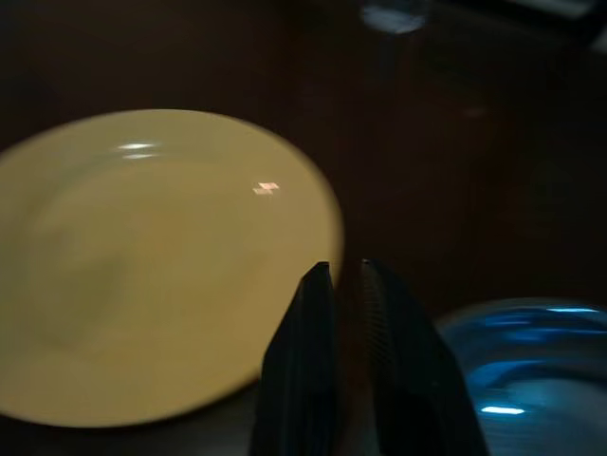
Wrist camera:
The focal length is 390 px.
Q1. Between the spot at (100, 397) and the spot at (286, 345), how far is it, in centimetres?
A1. 11.7 cm.

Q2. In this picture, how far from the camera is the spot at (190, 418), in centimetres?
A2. 15.6 cm.

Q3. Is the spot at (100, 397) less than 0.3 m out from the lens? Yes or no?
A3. Yes.

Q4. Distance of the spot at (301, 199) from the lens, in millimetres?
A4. 232 mm.

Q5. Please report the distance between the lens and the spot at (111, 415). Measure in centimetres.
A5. 14.5 cm.

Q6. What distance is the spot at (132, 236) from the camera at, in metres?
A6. 0.215 m.

